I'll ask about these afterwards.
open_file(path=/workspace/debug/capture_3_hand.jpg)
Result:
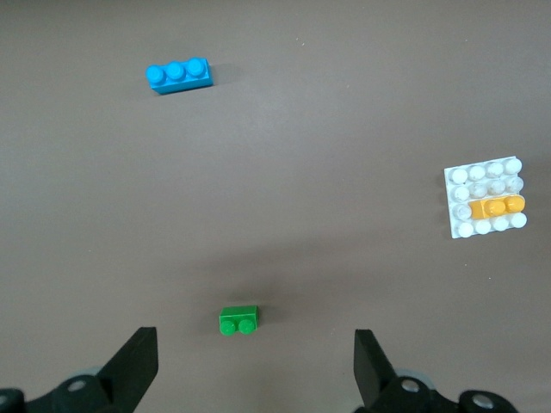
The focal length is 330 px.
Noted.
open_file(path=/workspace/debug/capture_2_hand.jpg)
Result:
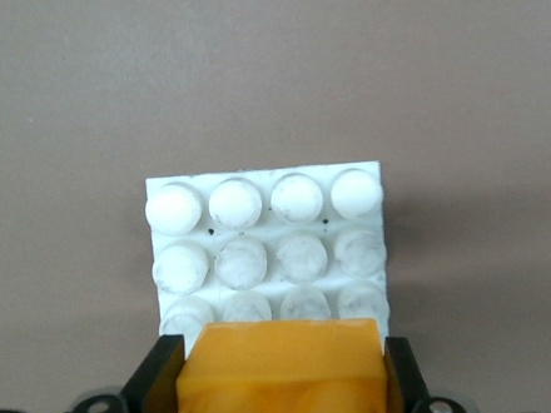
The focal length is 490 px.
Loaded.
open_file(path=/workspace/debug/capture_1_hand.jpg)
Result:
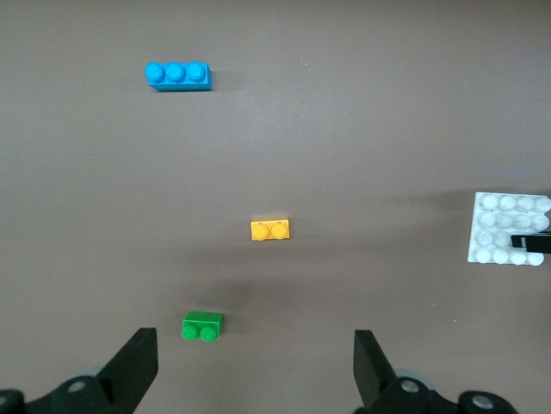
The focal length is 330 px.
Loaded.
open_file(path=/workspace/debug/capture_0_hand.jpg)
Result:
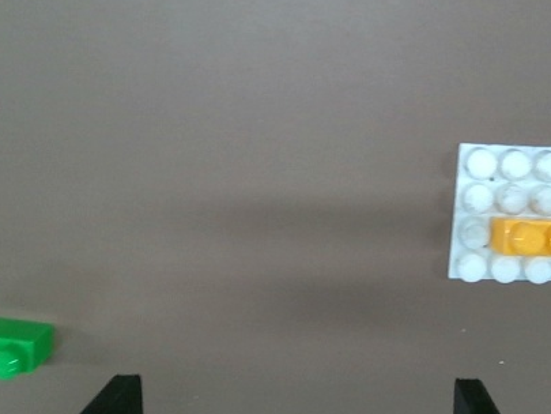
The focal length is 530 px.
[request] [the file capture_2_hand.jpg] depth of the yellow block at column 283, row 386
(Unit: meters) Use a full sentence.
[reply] Seen from the camera, the yellow block at column 283, row 386 lies at a depth of 0.143m.
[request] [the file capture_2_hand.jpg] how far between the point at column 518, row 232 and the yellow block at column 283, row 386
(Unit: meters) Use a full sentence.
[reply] Measured point to point, the point at column 518, row 232 and the yellow block at column 283, row 386 are 0.200m apart.
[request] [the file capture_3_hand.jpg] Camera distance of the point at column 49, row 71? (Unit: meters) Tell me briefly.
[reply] The point at column 49, row 71 sits 0.547m from the camera.
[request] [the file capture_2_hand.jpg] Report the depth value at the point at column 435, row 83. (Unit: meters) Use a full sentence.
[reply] The point at column 435, row 83 appears at a camera distance of 0.264m.
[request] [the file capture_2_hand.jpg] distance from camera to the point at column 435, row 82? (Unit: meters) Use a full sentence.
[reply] In camera coordinates, the point at column 435, row 82 has a depth of 0.264m.
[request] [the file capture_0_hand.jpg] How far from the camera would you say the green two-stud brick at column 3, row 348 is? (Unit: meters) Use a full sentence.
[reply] The z-distance from the camera to the green two-stud brick at column 3, row 348 is 0.479m.
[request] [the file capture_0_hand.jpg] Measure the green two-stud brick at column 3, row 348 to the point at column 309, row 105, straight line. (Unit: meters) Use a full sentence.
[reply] Measured in 3D, the distance from the green two-stud brick at column 3, row 348 to the point at column 309, row 105 is 0.334m.
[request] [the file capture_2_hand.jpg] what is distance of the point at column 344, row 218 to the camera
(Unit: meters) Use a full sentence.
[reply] From where the picture was taken, the point at column 344, row 218 is about 0.265m away.
